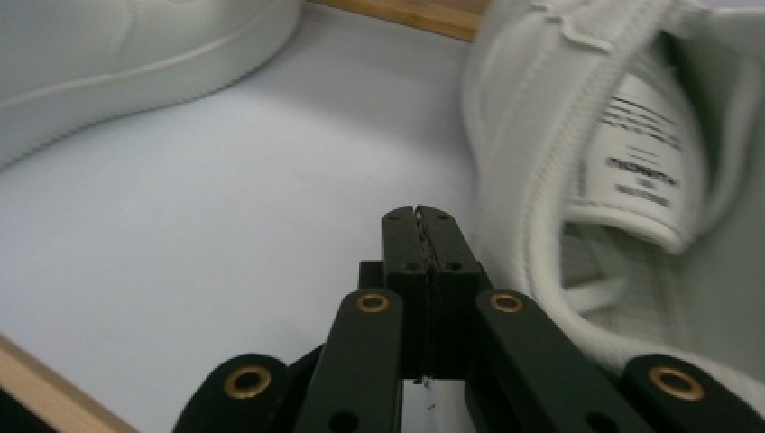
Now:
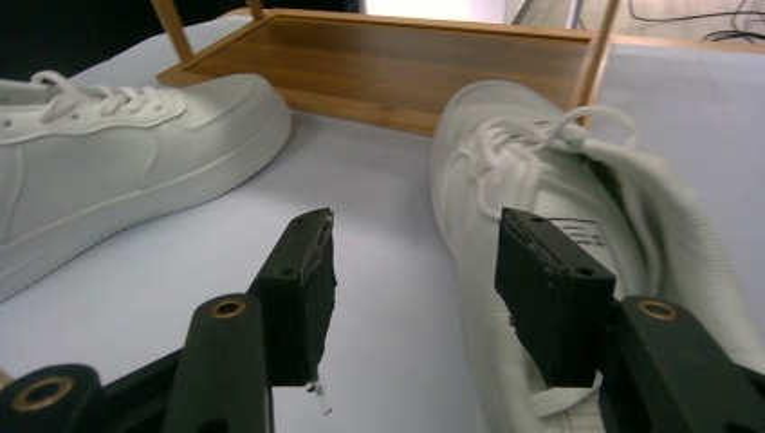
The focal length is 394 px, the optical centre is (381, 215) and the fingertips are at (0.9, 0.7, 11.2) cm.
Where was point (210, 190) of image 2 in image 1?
[199, 84]
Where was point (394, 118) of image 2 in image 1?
[424, 14]
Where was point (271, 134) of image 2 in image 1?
[275, 20]
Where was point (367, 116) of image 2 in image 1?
[391, 9]
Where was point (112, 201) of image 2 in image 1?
[75, 85]
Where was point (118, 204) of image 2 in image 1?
[82, 90]
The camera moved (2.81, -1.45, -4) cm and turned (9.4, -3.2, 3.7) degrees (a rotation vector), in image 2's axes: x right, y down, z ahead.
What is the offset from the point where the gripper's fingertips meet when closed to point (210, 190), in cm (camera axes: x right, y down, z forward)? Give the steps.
In image 1: (199, 84)
Lens distortion: small
Without the rotation = (199, 84) rotated by (-9.4, 3.2, -3.7) degrees = (226, 165)
Parallax in y = 165 - 190 = -25 px
Pixels from centre = 165 - 215 = -50 px
Depth = (focal length * move down - pixels from centre * move ahead) / parallax = (394 * (-1.45) - (-50) * (-4)) / (-25) = (-571.3 - 200) / (-25) = -771.3 / (-25) = 30.9 cm
Right of the camera = (x - centre x) * depth / focal length = (210 - 381) * 30.9 / 394 = -13.4 cm
Down from the camera = (y - centre y) * depth / focal length = (190 - 215) * 30.9 / 394 = -2.0 cm
Offset = (right, down, depth) - fingertips = (-13.4, -2.0, 30.9) - (0.9, 0.7, 11.2) = (-14.3, -2.7, 19.7) cm
Would closing now pinch that exact spot? no
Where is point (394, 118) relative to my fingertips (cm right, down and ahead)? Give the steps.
In image 1: (424, 14)
Lens distortion: small
Without the rotation = (424, 14) rotated by (-9.4, 3.2, -3.7) degrees = (433, 86)
Parallax in x = 433 - 394 = 39 px
Pixels from centre = 433 - 381 = 52 px
Depth = (focal length * move right - pixels from centre * move ahead) / parallax = (394 * 2.81 - 52 * (-4)) / 39 = (1107.14 - (-208)) / 39 = 1315.14 / 39 = 33.7 cm
Right of the camera = (x - centre x) * depth / focal length = (394 - 381) * 33.7 / 394 = 1.1 cm
Down from the camera = (y - centre y) * depth / focal length = (118 - 215) * 33.7 / 394 = -8.3 cm
Offset = (right, down, depth) - fingertips = (1.1, -8.3, 33.7) - (0.9, 0.7, 11.2) = (0.2, -9.0, 22.5) cm
Would closing now pinch that exact spot? no
